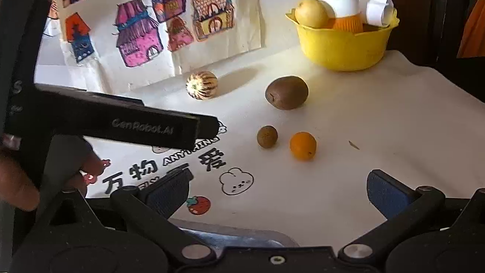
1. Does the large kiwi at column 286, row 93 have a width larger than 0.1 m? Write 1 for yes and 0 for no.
0
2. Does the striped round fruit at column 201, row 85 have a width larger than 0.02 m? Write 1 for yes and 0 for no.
1
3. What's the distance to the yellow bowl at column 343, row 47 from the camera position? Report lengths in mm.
448
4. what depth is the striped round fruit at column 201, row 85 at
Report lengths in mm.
436
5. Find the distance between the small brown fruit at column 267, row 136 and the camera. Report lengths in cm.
35.6
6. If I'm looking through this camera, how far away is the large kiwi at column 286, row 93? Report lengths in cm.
40.3
